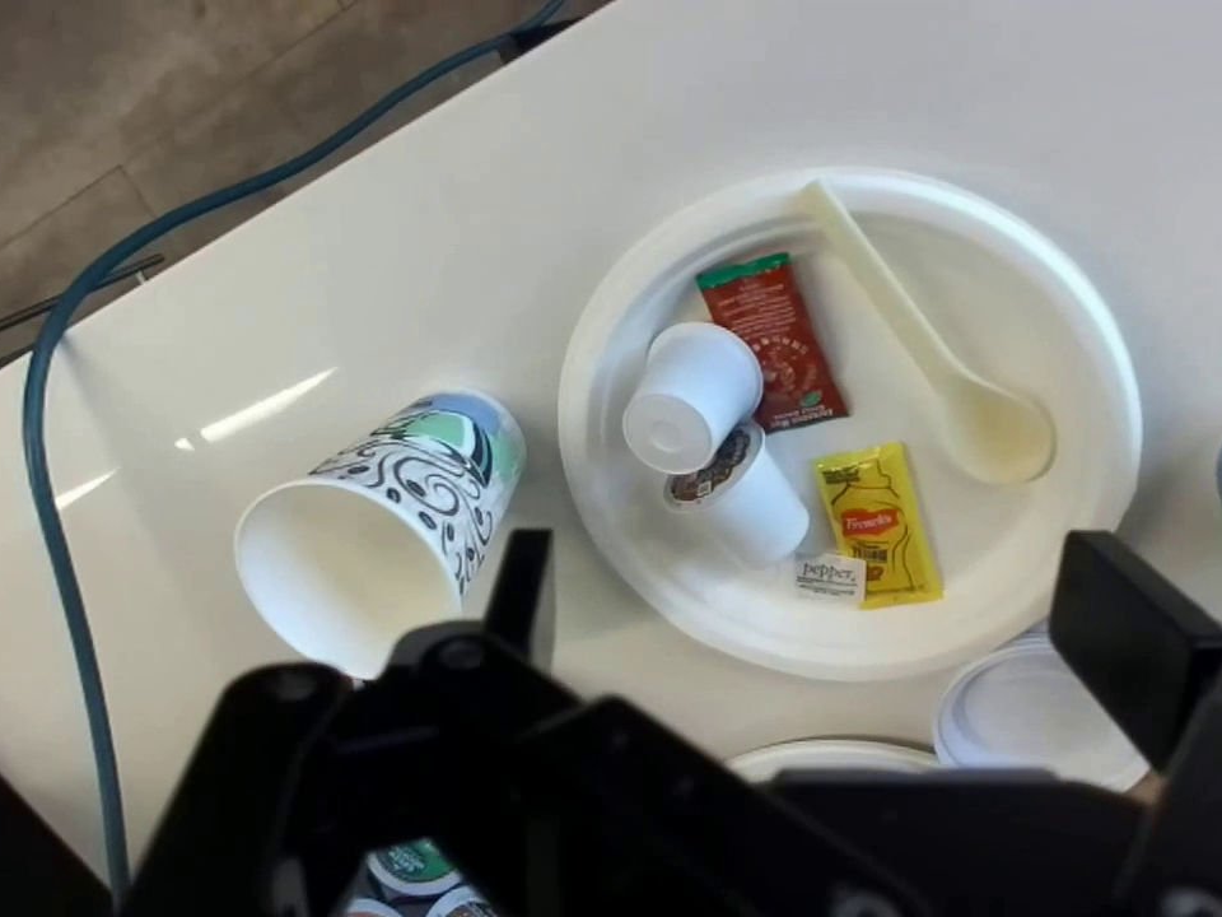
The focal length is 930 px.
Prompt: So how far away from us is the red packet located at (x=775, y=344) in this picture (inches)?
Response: About 14.6 inches.

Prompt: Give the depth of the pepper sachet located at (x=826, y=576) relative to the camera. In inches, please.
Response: Approximately 16.5 inches.

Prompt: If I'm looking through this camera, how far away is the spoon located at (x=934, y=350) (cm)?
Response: Estimated at 35.5 centimetres.

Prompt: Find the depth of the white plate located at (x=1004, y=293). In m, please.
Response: Around 0.341 metres.

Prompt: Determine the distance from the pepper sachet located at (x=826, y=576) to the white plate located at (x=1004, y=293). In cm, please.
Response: I get 14.6 centimetres.

